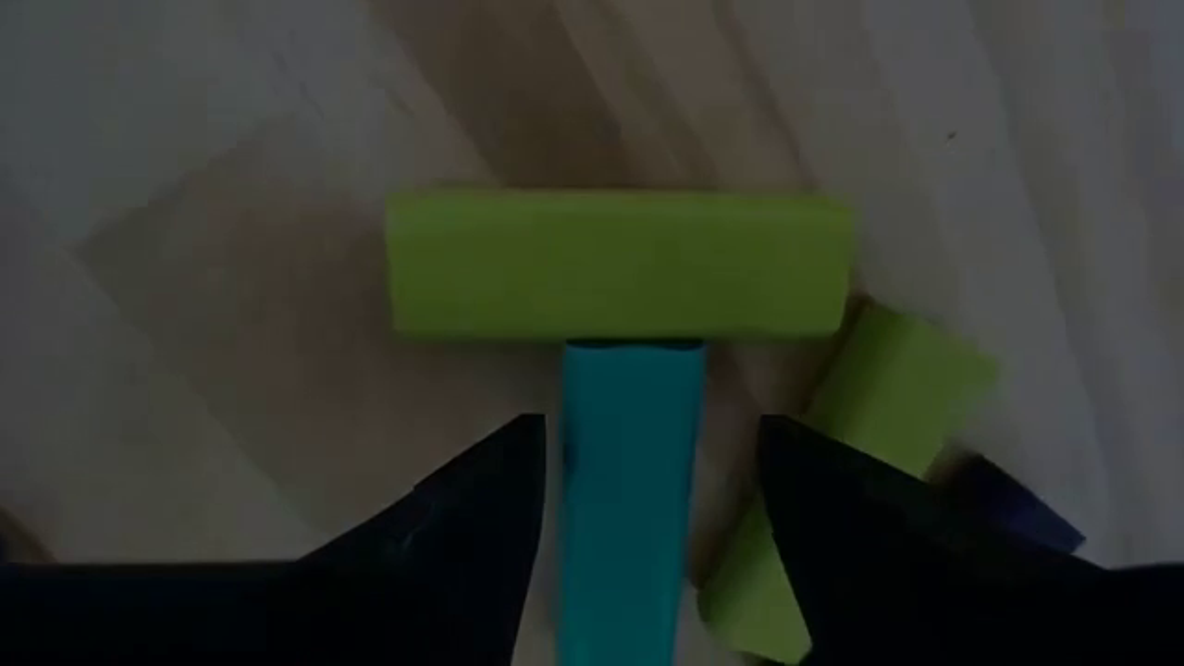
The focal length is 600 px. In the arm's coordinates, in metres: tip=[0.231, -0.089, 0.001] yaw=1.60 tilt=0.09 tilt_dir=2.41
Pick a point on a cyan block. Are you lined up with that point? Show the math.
Cyan block: at (631, 485)
Going straight down, the gripper lands at: (653, 439)
Gap right in the image ≈ -0.004 m
Gap up in the image ≈ -0.008 m
Image right, in the arm's axes = (cos(yaw), sin(yaw)) = (cos(1.60), sin(1.60)) = (-0.029, 1.000)
Image up, in the arm's axes = (-sin(yaw), cos(yaw)) = (-1.000, -0.029)
Move = gap right × image right + gap up × image up = -0.004 × (-0.029, 1.000) + (-0.008) × (-1.000, -0.029) = (0.008, -0.004) m
New position = tip + move = (0.231, -0.089) + (0.008, -0.004) = (0.239, -0.093) m
Distance to move = √(0.008² + (-0.004)²) = 0.009 m
Lined up (within 0.02 m)? 0.009 < 0.02, so yes
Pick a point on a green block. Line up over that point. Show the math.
Green block: at (620, 265)
Going straight down, the gripper lands at: (653, 439)
Gap right in the image ≈ -0.007 m
Gap up in the image ≈ 0.033 m
Image right, in the arm's axes = (cos(yaw), sin(yaw)) = (cos(1.60), sin(1.60)) = (-0.029, 1.000)
Image up, in the arm's axes = (-sin(yaw), cos(yaw)) = (-1.000, -0.029)
Move = gap right × image right + gap up × image up = -0.007 × (-0.029, 1.000) + 0.033 × (-1.000, -0.029) = (-0.033, -0.008) m
New position = tip + move = (0.231, -0.089) + (-0.033, -0.008) = (0.198, -0.097) m
Distance to move = √((-0.033)² + (-0.008)²) = 0.034 m
Lined up before moving (within 0.02 m)? 0.034 ≥ 0.02, so no
